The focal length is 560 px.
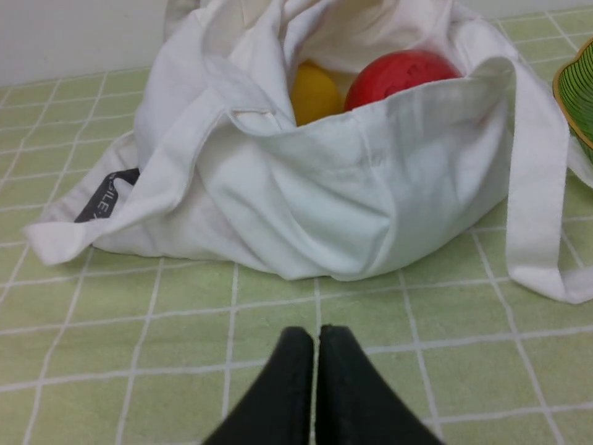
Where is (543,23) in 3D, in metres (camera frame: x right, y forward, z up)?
(0.231, 0.524, 0.186)

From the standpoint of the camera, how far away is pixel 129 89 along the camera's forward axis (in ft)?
1.739

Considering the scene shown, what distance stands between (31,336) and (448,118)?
25.0cm

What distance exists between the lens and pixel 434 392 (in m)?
0.255

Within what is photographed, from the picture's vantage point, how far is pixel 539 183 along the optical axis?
0.261 meters

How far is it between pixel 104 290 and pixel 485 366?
216 mm

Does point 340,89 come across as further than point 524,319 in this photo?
Yes

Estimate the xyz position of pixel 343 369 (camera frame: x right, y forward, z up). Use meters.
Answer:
(0.008, 0.095, -0.025)

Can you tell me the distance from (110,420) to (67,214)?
0.539 ft

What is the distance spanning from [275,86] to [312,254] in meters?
0.088

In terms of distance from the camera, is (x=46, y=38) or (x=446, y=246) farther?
(x=46, y=38)

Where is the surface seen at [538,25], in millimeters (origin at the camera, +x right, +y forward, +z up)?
(226, 523, 184)

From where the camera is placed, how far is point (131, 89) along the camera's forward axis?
1.737ft

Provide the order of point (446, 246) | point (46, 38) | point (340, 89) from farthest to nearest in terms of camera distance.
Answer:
point (46, 38) > point (340, 89) > point (446, 246)

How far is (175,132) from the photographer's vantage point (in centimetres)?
27.4

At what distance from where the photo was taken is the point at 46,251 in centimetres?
32.0

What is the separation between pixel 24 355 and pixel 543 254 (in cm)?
27.4

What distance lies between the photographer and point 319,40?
35.9cm

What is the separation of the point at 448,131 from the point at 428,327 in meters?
0.100

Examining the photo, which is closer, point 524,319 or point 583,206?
point 524,319

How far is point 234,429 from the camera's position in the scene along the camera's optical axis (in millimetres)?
77

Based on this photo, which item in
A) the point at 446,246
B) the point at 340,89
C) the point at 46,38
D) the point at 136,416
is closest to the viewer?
the point at 136,416

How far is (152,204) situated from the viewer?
28.4 cm
